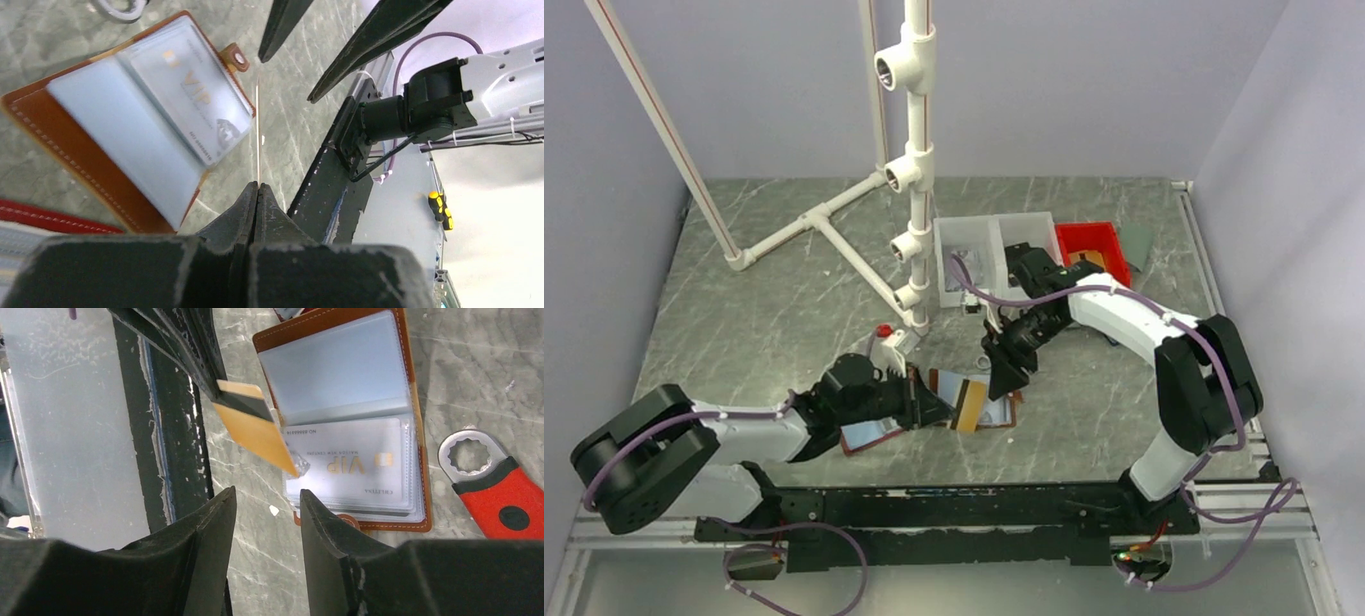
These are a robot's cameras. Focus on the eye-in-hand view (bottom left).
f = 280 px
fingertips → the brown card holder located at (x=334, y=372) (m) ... 0.091
